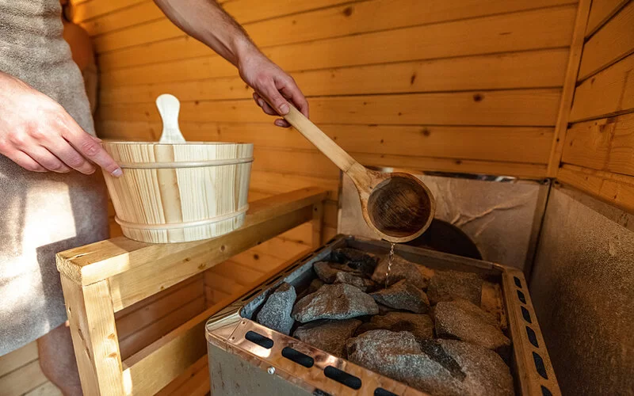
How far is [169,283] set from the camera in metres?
0.72

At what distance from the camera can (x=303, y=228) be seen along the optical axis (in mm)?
1534

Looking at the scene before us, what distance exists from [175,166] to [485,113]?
975mm

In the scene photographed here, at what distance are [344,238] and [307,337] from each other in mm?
459

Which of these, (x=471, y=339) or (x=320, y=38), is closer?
(x=471, y=339)

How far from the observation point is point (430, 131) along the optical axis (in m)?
1.12

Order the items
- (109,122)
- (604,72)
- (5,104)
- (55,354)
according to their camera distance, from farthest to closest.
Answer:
(109,122), (55,354), (604,72), (5,104)

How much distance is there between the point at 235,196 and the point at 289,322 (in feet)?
0.99

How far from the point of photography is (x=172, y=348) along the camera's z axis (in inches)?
27.9

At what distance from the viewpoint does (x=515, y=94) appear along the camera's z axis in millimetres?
983

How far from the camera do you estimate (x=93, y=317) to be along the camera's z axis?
56cm

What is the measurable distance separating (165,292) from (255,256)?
2.10 feet

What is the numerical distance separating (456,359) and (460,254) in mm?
652

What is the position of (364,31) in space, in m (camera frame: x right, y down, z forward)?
(0.18, -0.64, 1.17)

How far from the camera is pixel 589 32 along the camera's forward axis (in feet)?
2.76

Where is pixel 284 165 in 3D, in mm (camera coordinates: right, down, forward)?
(-155, -159, 1483)

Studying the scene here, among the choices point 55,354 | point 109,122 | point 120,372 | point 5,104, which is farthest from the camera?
point 109,122

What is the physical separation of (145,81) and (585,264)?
7.24ft

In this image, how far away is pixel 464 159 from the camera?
1.09 m

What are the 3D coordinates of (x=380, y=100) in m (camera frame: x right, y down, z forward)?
(0.24, -0.38, 1.19)

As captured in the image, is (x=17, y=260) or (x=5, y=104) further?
(x=17, y=260)

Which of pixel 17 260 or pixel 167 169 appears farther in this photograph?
pixel 17 260

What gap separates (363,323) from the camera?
678mm
